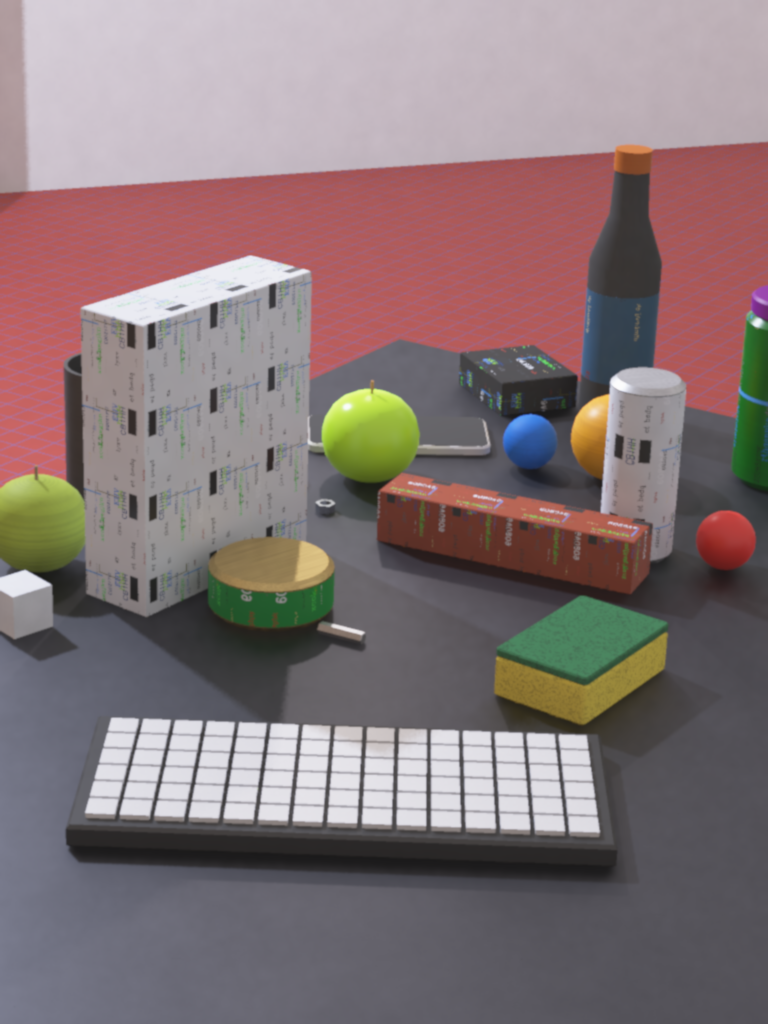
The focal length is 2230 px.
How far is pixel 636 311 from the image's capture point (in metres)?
1.814

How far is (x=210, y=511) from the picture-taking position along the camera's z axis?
1518 millimetres

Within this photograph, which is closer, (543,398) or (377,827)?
(377,827)

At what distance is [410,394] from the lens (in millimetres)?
1921

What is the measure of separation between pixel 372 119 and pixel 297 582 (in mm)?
4145

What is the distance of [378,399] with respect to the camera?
170.4cm

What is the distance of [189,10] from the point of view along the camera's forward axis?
521.1cm

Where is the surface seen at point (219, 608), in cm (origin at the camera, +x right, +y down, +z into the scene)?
(-11.0, 6.4, 148.6)

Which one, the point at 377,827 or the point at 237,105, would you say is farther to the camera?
the point at 237,105

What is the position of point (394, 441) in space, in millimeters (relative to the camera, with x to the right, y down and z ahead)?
(8, -54, 1694)

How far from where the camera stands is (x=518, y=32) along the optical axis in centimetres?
555.2

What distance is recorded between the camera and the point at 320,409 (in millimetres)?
1879

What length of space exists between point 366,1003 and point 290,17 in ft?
14.608

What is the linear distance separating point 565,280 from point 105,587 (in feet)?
10.759

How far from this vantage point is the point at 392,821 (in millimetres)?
1231

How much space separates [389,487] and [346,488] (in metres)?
0.107

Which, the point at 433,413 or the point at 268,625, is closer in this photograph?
the point at 268,625
